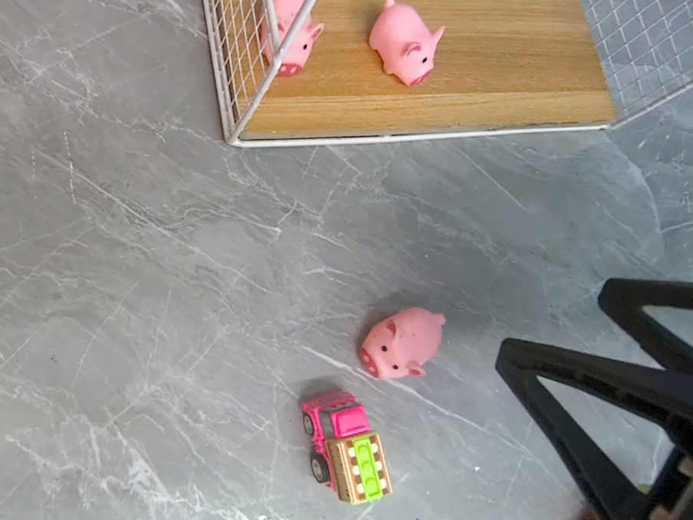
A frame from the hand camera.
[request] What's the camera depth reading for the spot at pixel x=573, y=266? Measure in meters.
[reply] 0.415 m
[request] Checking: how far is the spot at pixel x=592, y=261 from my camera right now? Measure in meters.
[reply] 0.425 m
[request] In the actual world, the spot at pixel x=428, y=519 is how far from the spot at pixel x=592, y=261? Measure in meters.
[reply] 0.210 m
